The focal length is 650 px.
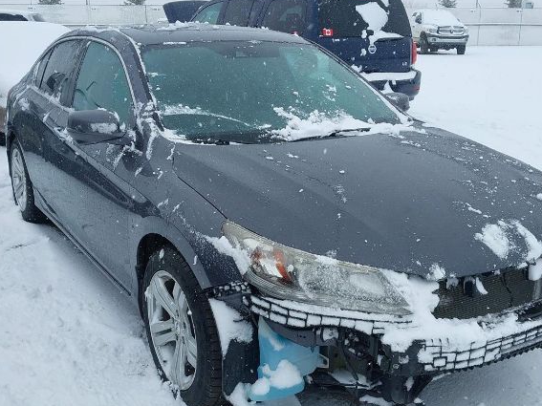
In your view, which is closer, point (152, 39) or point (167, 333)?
point (167, 333)

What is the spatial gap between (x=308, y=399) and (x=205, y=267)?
882 millimetres

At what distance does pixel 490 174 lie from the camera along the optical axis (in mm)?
3179

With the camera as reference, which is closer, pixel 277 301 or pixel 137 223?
pixel 277 301

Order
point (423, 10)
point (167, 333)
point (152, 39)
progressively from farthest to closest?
point (423, 10) > point (152, 39) > point (167, 333)

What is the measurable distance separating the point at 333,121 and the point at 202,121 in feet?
2.54

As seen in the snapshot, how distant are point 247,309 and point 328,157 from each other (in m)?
0.99

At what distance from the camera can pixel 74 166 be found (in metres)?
3.90

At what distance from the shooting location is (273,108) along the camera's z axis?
11.7 feet

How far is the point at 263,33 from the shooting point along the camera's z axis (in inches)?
168

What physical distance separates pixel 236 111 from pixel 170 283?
1044mm

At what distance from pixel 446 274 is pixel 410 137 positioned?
1381mm

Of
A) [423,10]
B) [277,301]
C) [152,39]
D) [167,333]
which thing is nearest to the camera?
[277,301]

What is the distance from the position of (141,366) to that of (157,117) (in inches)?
49.8

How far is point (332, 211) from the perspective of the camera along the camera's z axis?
2.61m

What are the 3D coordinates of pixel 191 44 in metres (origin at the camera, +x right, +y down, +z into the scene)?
(-0.46, -0.92, 3.80)

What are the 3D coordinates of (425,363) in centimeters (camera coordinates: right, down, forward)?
(56, 58, 234)

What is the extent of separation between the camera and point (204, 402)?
275 cm

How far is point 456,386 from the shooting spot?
311 cm

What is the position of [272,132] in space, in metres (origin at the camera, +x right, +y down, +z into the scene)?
(0.01, -0.37, 3.40)

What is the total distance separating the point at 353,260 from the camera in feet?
7.89

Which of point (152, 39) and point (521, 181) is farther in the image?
point (152, 39)

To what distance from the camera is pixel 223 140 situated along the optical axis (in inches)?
127
